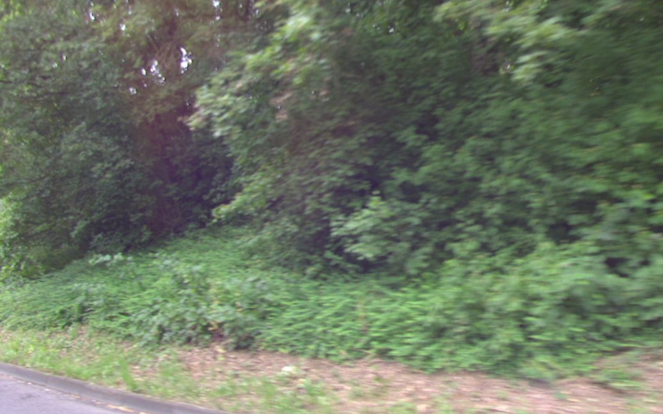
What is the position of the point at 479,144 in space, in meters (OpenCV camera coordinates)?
(1.90, -0.77, 8.36)

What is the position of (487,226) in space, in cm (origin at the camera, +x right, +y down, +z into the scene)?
(178, 22, 737)

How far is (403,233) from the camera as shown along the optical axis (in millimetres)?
8001

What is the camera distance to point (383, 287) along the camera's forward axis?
745cm

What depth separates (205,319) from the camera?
8738 mm

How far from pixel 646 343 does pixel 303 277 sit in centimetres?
424

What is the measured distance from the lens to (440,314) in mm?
6252

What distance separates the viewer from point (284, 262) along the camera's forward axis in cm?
979

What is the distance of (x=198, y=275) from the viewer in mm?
8875

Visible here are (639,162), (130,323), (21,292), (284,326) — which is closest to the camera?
(639,162)

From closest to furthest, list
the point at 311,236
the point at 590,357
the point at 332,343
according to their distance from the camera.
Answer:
the point at 590,357 < the point at 332,343 < the point at 311,236

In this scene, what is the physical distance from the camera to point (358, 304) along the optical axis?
747 centimetres

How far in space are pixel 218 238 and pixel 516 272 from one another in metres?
7.63

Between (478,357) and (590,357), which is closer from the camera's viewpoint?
(590,357)

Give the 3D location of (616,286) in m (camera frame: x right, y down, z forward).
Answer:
(2.62, 0.71, 5.87)

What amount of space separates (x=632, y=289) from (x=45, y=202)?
13.6m

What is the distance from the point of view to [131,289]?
1046 cm

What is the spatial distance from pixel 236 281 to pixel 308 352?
209 cm

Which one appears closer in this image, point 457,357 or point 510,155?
point 457,357

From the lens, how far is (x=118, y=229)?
15.7 metres

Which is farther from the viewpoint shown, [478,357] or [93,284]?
[93,284]

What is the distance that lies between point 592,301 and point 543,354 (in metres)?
0.63

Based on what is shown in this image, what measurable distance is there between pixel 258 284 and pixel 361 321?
175 centimetres
